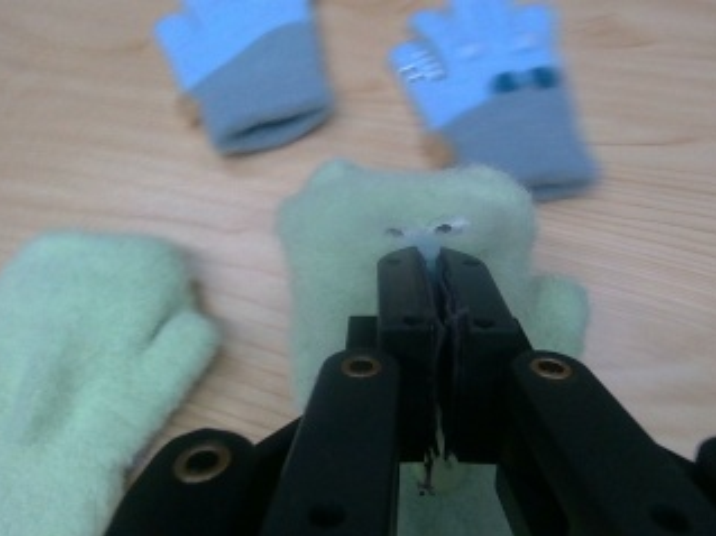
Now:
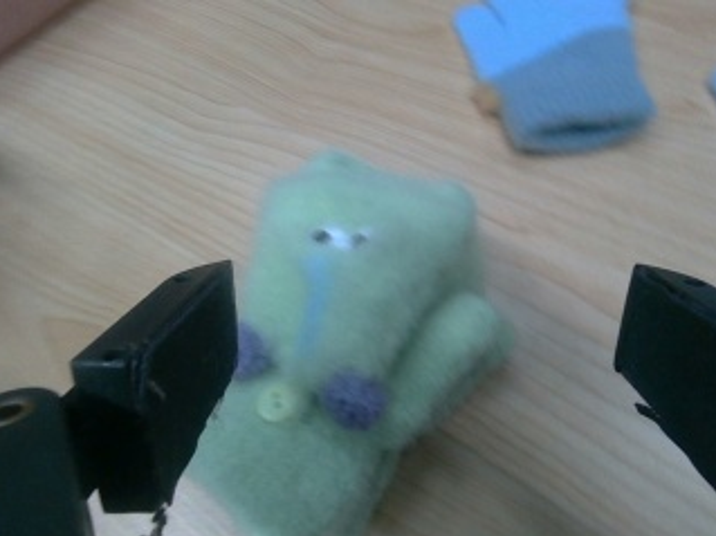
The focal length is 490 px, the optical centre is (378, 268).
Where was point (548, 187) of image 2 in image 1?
[257, 183]
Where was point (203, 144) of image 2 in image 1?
out of view
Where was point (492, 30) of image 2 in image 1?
[190, 38]
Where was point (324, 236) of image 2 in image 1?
moved
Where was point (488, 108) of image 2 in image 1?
[194, 118]
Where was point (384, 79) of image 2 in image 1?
[90, 104]
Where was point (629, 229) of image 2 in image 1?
hidden
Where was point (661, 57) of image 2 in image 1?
[348, 41]
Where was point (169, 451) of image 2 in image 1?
on the gripper
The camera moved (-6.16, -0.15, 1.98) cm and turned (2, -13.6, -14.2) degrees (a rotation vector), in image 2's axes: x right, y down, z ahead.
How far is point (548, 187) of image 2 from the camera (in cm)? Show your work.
Same point in image 1: (257, 183)
Lens distortion: small
Without the rotation = (257, 183) rotated by (-2, 13.6, 14.2) degrees = (396, 190)
Parallax in x = 396 - 548 = -152 px
Pixels from centre = 396 - 378 = 18 px
Depth = (focal length * move right - pixels from centre * move ahead) / parallax = (490 * (-6.16) - 18 * 1.98) / (-152) = (-3018.4 - 35.64) / (-152) = -3054.04 / (-152) = 20.1 cm
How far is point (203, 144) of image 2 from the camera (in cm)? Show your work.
Same point in image 1: out of view, so can't triangulate
Depth by eye: about 23.4 cm
